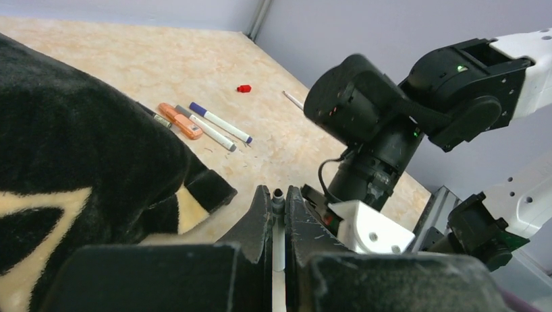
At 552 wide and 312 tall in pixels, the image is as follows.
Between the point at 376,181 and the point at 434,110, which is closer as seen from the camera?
the point at 434,110

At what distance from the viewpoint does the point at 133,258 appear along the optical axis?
3.3 centimetres

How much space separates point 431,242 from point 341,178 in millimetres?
365

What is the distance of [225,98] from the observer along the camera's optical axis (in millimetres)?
583

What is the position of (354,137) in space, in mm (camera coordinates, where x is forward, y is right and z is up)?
(255, 69, 16)

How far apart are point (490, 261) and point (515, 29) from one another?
0.48 metres

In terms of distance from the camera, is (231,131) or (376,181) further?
(231,131)

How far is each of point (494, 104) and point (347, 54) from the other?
62.1cm

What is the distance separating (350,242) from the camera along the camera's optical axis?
201mm

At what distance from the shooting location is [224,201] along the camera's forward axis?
1.167ft

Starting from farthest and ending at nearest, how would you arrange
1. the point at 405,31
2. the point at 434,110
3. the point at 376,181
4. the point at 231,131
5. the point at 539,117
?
1. the point at 405,31
2. the point at 539,117
3. the point at 231,131
4. the point at 376,181
5. the point at 434,110

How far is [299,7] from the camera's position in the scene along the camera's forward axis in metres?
0.84

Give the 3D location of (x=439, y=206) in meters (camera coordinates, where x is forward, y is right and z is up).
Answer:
(0.654, 0.373, -0.115)

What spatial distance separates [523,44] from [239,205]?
350 mm

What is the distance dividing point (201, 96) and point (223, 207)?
0.841 feet

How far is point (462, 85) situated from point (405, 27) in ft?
1.83

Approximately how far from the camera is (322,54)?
840 mm

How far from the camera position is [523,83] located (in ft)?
0.75

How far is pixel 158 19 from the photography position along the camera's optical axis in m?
0.69

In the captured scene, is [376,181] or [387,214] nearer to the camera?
[376,181]

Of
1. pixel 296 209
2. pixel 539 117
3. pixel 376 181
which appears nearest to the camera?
pixel 296 209

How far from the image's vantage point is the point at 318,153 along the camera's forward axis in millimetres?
593

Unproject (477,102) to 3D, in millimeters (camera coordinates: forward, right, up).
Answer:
(222, 157, 42)
